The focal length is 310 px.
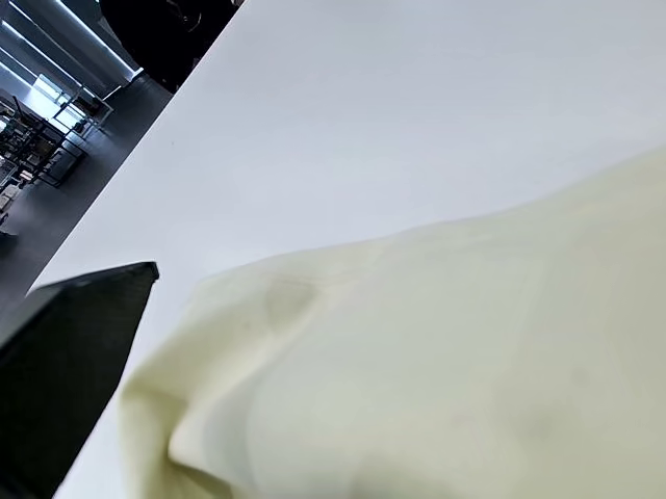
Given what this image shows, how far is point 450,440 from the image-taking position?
3.88 inches

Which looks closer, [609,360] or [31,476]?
[31,476]

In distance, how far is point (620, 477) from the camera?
0.267ft

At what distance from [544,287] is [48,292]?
0.448ft

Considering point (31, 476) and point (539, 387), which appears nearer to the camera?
point (31, 476)

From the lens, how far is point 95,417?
0.068 metres

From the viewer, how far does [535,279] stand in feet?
0.369

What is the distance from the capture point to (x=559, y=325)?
0.339ft

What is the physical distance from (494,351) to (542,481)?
0.037 metres

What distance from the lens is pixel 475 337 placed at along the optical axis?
0.111 meters

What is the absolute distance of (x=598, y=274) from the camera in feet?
0.344

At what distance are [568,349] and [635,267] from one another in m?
0.035

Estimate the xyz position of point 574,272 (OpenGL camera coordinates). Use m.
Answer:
(0.084, -0.003, -0.109)

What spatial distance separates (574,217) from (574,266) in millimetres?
19

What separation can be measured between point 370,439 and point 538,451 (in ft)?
0.162

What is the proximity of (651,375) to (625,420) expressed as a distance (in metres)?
0.015

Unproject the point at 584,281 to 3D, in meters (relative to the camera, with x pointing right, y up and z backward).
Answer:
(0.085, -0.006, -0.106)

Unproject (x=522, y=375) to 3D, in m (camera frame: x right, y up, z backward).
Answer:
(0.061, -0.036, -0.101)

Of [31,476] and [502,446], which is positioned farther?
[502,446]

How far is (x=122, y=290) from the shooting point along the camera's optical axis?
0.079 meters

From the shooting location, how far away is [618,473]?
8.2 centimetres
